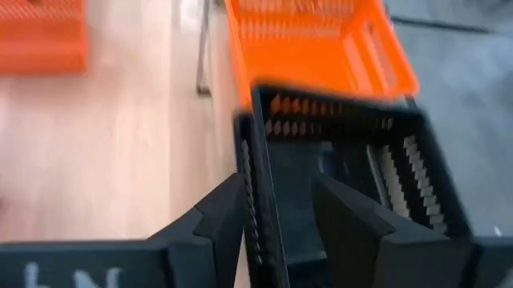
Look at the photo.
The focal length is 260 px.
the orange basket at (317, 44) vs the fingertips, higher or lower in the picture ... higher
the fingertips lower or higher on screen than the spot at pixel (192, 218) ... higher
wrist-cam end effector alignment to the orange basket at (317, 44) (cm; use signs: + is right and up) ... (+9, +6)
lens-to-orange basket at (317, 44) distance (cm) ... 43
